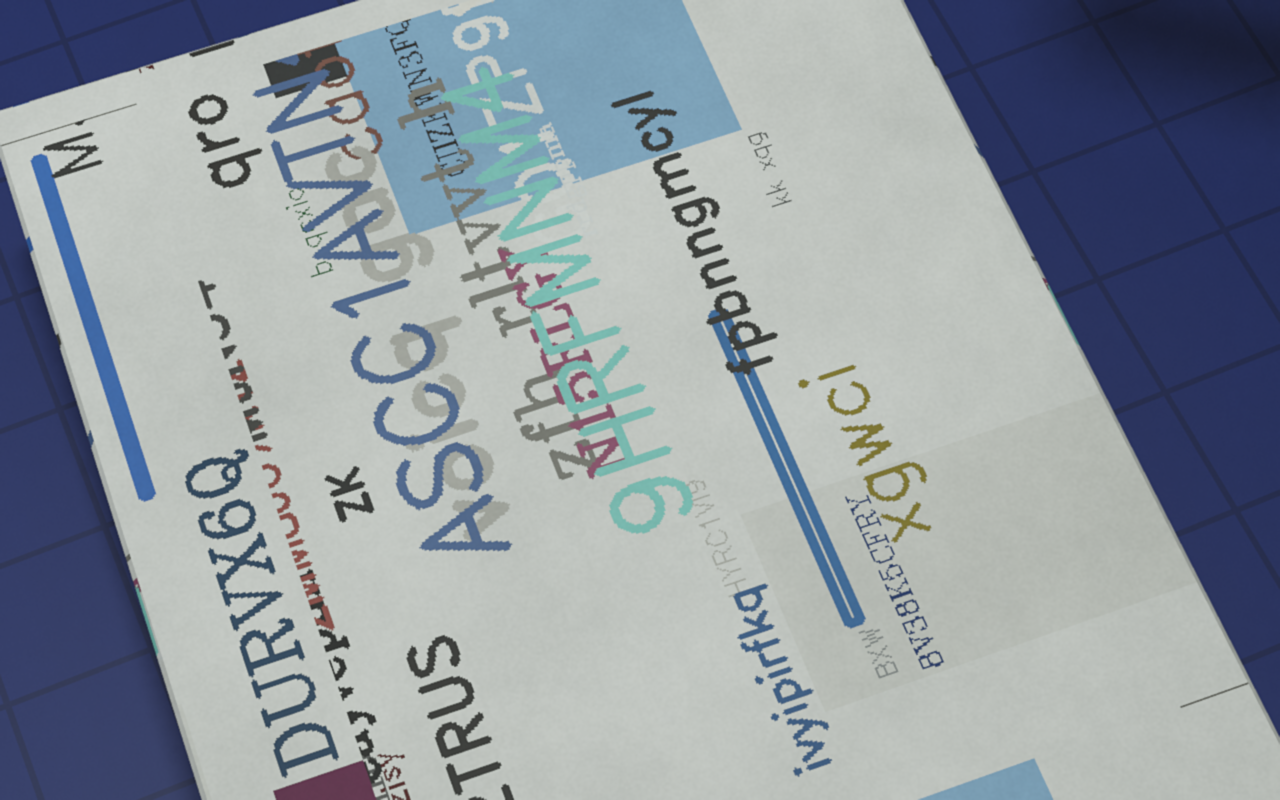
Seen from the camera, the spot at pixel (x=784, y=215) lies at a depth of 0.534 m.
Comparing the spot at pixel (x=1136, y=19) with the spot at pixel (x=181, y=602), the nearer to the camera is the spot at pixel (x=181, y=602).
In camera coordinates, the spot at pixel (x=1087, y=396) has a depth of 0.514 m.
The spot at pixel (x=1069, y=391) sits 0.515 m from the camera.
The straight-line distance between the spot at pixel (x=181, y=602) and the spot at pixel (x=653, y=21) is 0.138 m.
Relative to the camera, the spot at pixel (x=463, y=367) sits at a depth of 0.521 m.
In the real scene, the spot at pixel (x=463, y=367) and the spot at pixel (x=784, y=215) are separated by 0.062 m, point to point.
